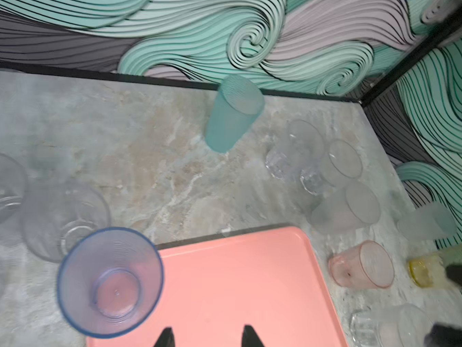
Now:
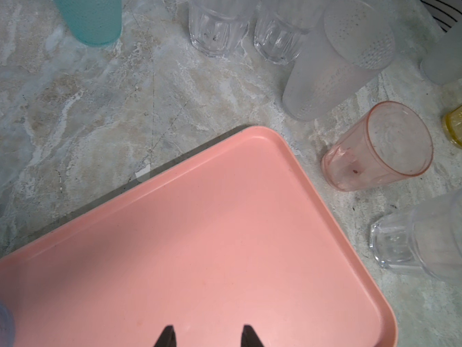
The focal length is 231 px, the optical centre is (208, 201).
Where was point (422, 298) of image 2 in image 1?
out of view
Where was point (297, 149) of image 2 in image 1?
[315, 248]
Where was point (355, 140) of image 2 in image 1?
[351, 256]
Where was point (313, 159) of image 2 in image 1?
[323, 258]
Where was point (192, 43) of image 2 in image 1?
[266, 166]
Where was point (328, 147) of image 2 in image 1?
[334, 254]
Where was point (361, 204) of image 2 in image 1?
[348, 298]
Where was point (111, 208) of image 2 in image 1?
[206, 245]
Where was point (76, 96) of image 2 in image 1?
[200, 175]
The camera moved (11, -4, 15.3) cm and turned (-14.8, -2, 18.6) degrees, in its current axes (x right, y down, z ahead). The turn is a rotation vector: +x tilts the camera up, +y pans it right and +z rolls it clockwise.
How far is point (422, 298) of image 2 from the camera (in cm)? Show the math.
Same point in image 1: out of view, so can't triangulate
Depth by eye ≈ 27.1 cm
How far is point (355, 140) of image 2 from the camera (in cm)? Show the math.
Same point in image 1: (351, 256)
Lens distortion: small
Corrected for the turn = (351, 256) rotated by (14.8, 2, -18.6) degrees = (363, 146)
Parallax in x = 363 - 355 = 8 px, too small to triangulate
Depth by eye ≈ 22.4 cm
